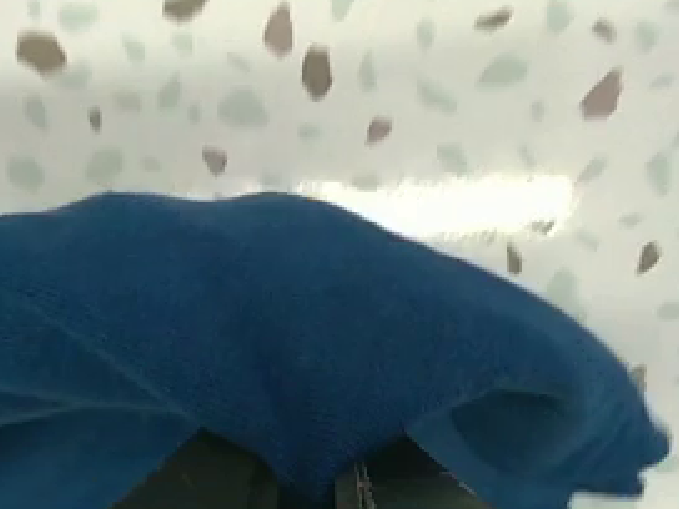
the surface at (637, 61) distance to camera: 15.8 inches
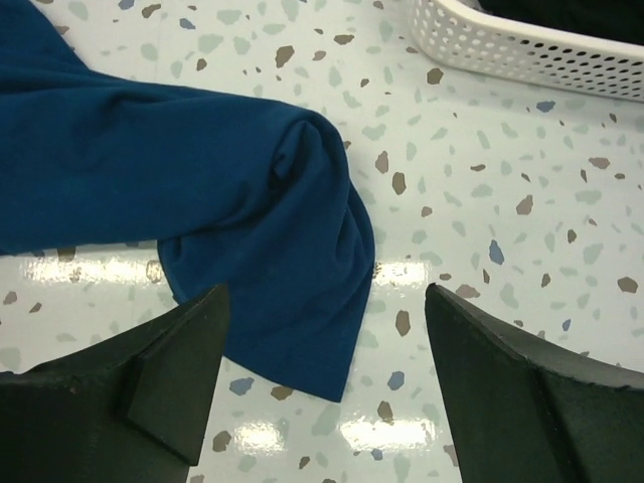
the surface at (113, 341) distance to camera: 3.6 inches
